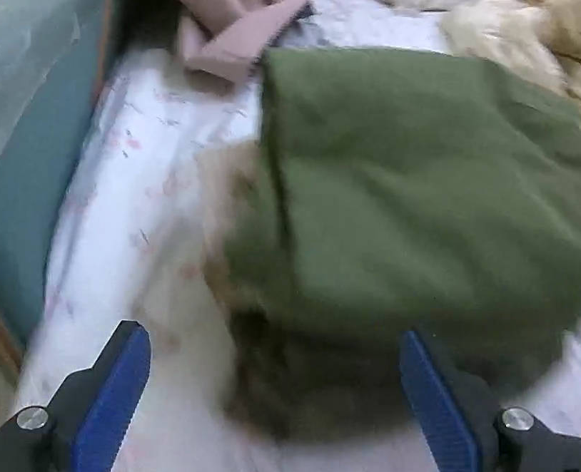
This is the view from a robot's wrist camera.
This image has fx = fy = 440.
- point x=399, y=255 depth estimate: 21.3cm
- point x=81, y=294 depth from viewpoint: 29.9cm
- closer to camera (point x=389, y=98 vs point x=545, y=210): point x=545, y=210
- d(point x=399, y=255, point x=389, y=98): 10.5cm
- point x=113, y=124 / point x=386, y=137 distance: 34.8cm
